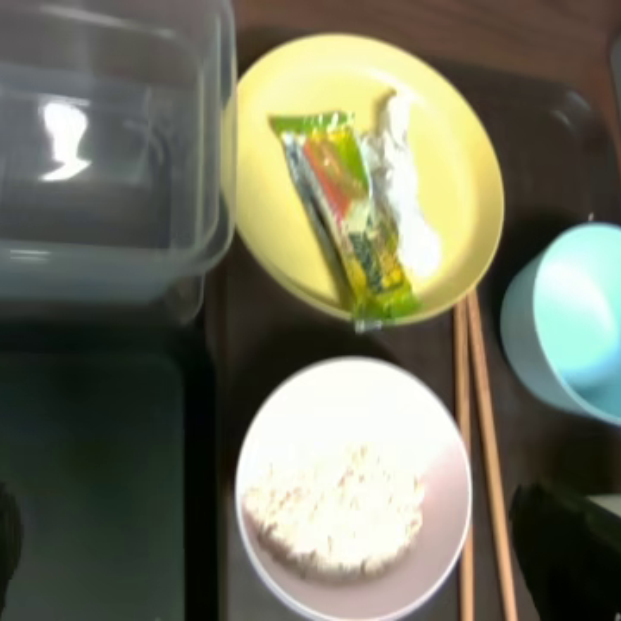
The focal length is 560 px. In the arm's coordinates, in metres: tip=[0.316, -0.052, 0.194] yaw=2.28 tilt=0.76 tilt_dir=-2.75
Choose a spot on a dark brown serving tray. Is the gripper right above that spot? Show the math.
Dark brown serving tray: pixel (271, 335)
Where the gripper would land: (145, 475)
Error right in the image ≈ 0.064 m
Error up in the image ≈ 0.075 m
Image right, in the arm's axes = (cos(yaw), sin(yaw)) = (cos(2.28), sin(2.28)) = (-0.651, 0.759)
Image up, in the arm's axes = (-sin(yaw), cos(yaw)) = (-0.759, -0.651)
Move = error right · image right + error up · image up = 0.064 · (-0.651, 0.759) + 0.075 · (-0.759, -0.651) = (-0.099, 0.000) m
Target = tip + move = (0.316, -0.052) + (-0.099, 0.000) = (0.217, -0.052) m
Distance to move = √((-0.099)² + 0.000²) = 0.099 m
Lined up (within 0.02 m)? 0.099 ≥ 0.02, so no
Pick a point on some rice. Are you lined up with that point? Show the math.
Rice: pixel (333, 502)
Where the gripper would land: (145, 475)
Error right in the image ≈ 0.095 m
Error up in the image ≈ -0.013 m
Image right, in the arm's axes = (cos(yaw), sin(yaw)) = (cos(2.28), sin(2.28)) = (-0.651, 0.759)
Image up, in the arm's axes = (-sin(yaw), cos(yaw)) = (-0.759, -0.651)
Move = error right · image right + error up · image up = 0.095 · (-0.651, 0.759) + (-0.013) · (-0.759, -0.651) = (-0.052, 0.081) m
Target = tip + move = (0.316, -0.052) + (-0.052, 0.081) = (0.264, 0.029) m
Distance to move = √((-0.052)² + 0.081²) = 0.096 m
Lined up (within 0.02 m)? 0.096 ≥ 0.02, so no
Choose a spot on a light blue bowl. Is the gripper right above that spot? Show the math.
Light blue bowl: pixel (597, 325)
Where the gripper would land: (145, 475)
Error right in the image ≈ 0.291 m
Error up in the image ≈ 0.096 m
Image right, in the arm's axes = (cos(yaw), sin(yaw)) = (cos(2.28), sin(2.28)) = (-0.651, 0.759)
Image up, in the arm's axes = (-sin(yaw), cos(yaw)) = (-0.759, -0.651)
Move = error right · image right + error up · image up = 0.291 · (-0.651, 0.759) + 0.096 · (-0.759, -0.651) = (-0.262, 0.158) m
Target = tip + move = (0.316, -0.052) + (-0.262, 0.158) = (0.054, 0.106) m
Distance to move = √((-0.262)² + 0.158²) = 0.306 m
Lined up (within 0.02 m)? 0.306 ≥ 0.02, so no
